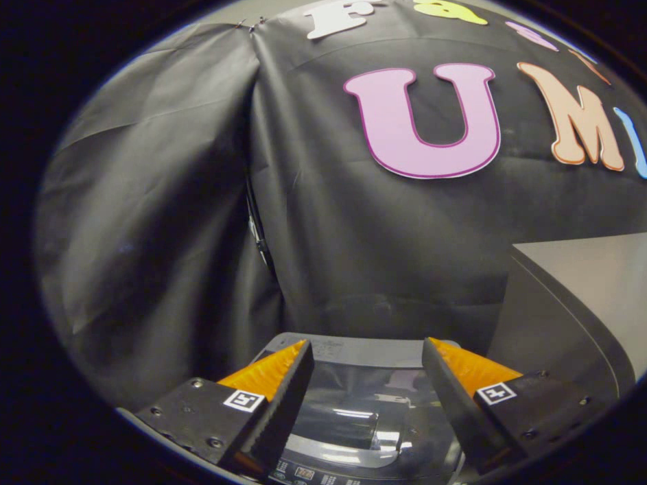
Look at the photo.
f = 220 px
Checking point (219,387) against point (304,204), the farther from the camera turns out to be point (304,204).
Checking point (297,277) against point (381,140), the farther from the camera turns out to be point (297,277).
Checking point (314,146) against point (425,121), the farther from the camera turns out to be point (314,146).
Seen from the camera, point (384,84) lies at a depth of 0.330 m.
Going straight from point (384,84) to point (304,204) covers 0.341 m.
